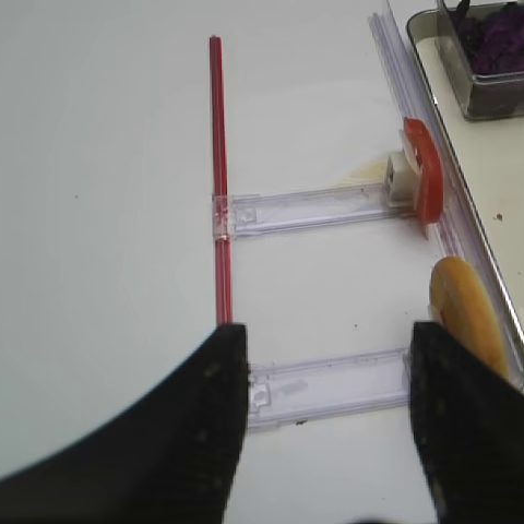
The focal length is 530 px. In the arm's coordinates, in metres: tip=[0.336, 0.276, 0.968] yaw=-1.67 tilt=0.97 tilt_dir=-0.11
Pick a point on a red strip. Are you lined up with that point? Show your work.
Red strip: pixel (222, 245)
Where the gripper would land if lowered straight down: (325, 505)
Error right in the image ≈ -0.074 m
Error up in the image ≈ 0.174 m
Image right, in the arm's axes = (cos(yaw), sin(yaw)) = (cos(-1.67), sin(-1.67)) = (-0.099, -0.995)
Image up, in the arm's axes = (-sin(yaw), cos(yaw)) = (0.995, -0.099)
Move = error right × image right + error up × image up = -0.074 × (-0.099, -0.995) + 0.174 × (0.995, -0.099) = (0.180, 0.056) m
Target = tip + move = (0.336, 0.276) + (0.180, 0.056) = (0.516, 0.332) m
Distance to move = √(0.180² + 0.056²) = 0.189 m
Lined up (within 0.02 m)? 0.189 ≥ 0.02, so no
